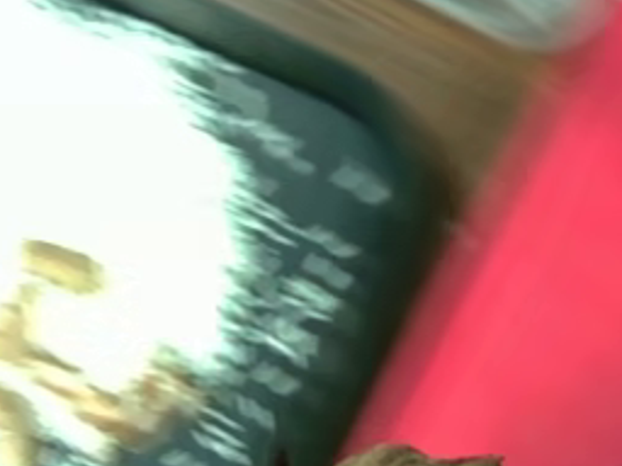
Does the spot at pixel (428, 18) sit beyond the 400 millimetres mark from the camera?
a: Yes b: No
b: No

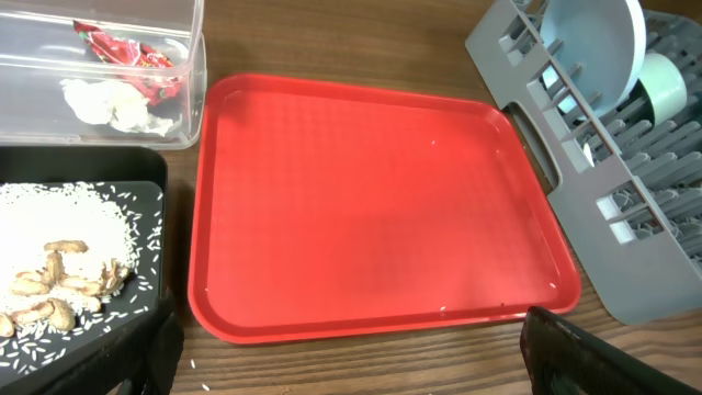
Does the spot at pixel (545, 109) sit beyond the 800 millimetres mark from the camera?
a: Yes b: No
b: No

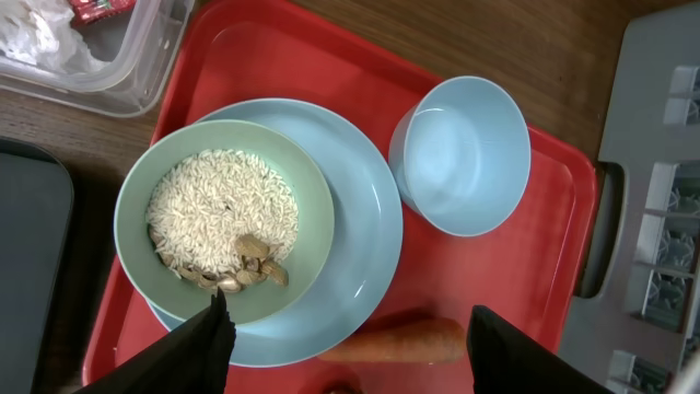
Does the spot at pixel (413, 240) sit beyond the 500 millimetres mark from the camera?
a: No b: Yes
a: No

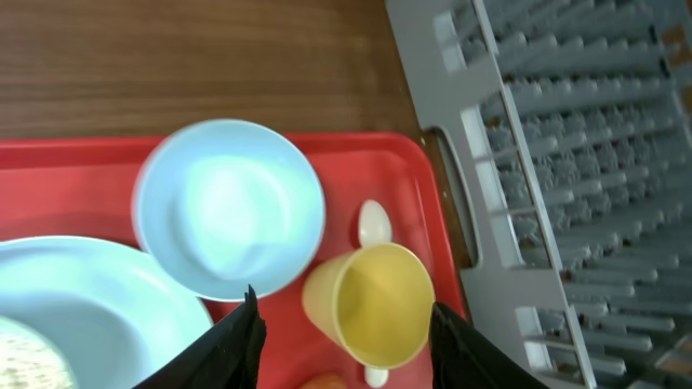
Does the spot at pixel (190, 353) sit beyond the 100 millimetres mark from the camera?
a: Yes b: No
b: No

